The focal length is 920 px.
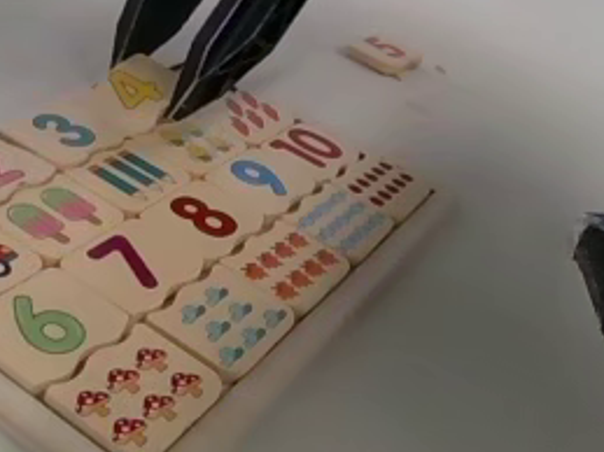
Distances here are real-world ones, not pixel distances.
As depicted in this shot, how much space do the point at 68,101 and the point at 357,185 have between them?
0.103 m

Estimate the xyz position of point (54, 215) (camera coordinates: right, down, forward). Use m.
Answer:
(-0.069, -0.003, 0.249)

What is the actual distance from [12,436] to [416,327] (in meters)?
0.125

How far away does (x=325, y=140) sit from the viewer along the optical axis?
0.340 m

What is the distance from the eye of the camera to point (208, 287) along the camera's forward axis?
9.67 inches

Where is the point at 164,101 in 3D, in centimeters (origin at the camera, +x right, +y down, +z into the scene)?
(-5.0, -4.5, 32.5)

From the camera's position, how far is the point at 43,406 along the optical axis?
195mm

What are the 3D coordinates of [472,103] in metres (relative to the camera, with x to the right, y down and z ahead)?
(0.077, -0.057, 0.433)

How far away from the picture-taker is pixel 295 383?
232 mm

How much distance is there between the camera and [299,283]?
0.262 metres

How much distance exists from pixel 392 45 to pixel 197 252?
238 mm

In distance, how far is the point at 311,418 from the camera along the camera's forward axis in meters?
0.224

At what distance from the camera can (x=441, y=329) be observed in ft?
0.897

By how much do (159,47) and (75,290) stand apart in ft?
0.493

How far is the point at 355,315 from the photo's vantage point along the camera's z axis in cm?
26.4

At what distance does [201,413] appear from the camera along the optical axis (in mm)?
209
